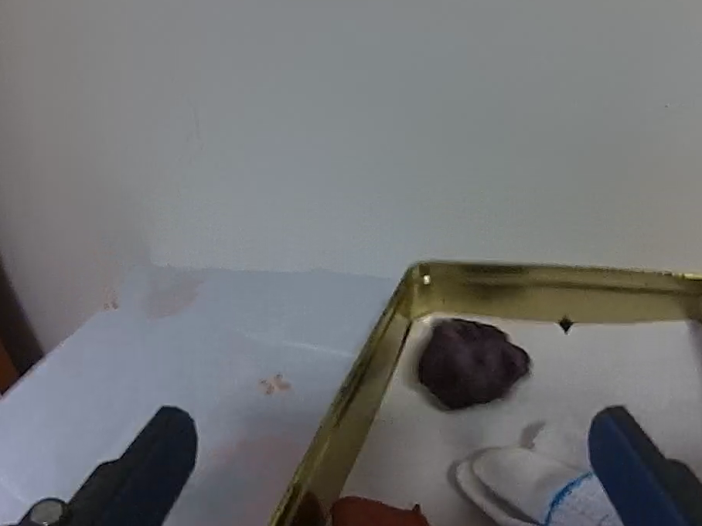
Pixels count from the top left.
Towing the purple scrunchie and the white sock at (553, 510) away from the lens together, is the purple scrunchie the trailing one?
no
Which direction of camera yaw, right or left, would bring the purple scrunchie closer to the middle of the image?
right
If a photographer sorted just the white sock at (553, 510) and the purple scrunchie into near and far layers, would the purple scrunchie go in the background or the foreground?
the background
